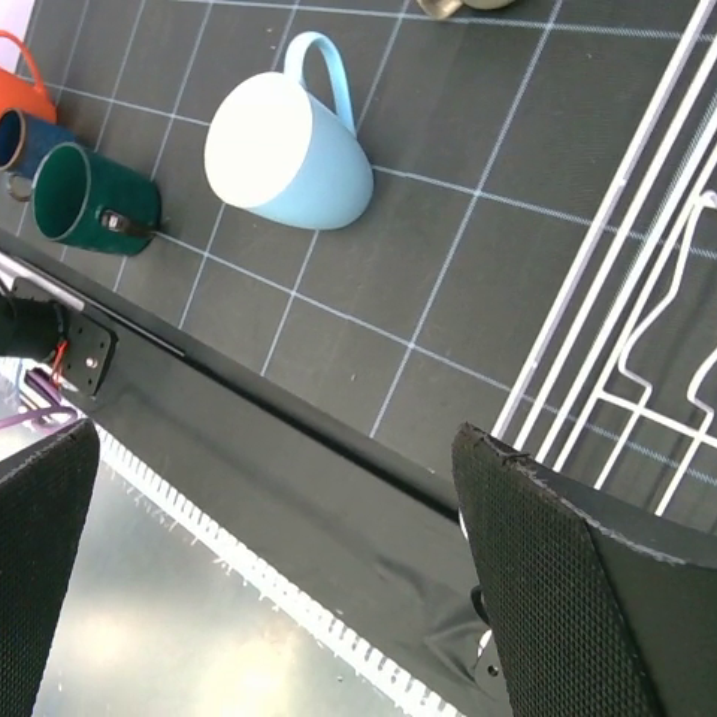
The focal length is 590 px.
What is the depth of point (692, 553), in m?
0.067
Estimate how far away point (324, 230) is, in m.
0.446
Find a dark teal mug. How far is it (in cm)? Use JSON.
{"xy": [94, 205], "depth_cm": 49.3}
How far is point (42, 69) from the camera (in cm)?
70.1
